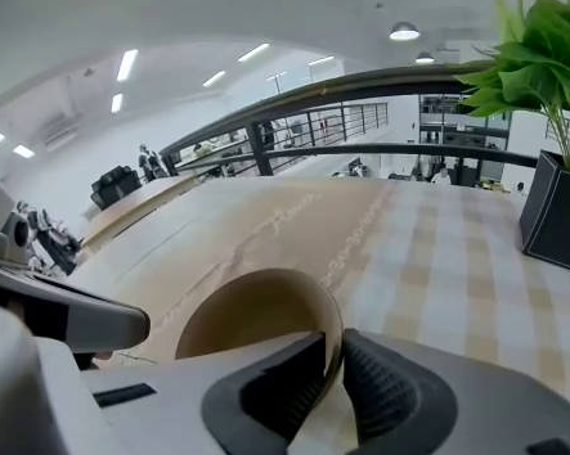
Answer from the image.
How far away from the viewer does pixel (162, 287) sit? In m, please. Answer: 0.289 m
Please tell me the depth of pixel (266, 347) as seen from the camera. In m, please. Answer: 0.087 m
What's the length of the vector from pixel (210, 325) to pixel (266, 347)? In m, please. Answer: 0.084 m
